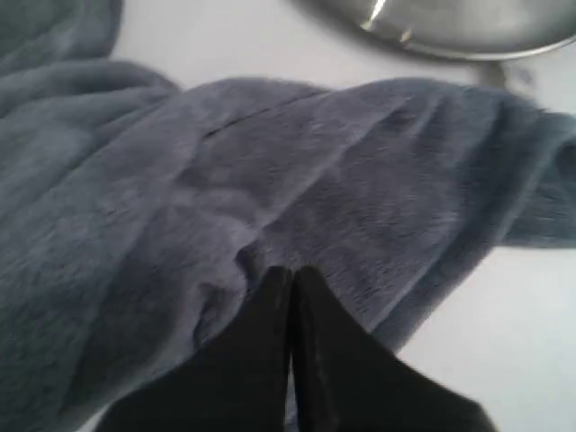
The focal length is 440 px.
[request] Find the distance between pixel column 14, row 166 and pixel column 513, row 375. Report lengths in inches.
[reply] It comes to 10.2 inches.
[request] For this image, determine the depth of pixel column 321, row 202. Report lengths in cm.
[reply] The depth is 22.2 centimeters.
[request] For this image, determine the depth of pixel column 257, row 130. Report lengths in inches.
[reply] Depth: 8.1 inches.
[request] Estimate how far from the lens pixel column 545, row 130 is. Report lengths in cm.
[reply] Around 23.2 centimeters.
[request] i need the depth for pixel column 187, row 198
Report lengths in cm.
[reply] The depth is 18.4 centimeters.
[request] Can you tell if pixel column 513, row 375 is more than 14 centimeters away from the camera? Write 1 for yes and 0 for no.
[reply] 1
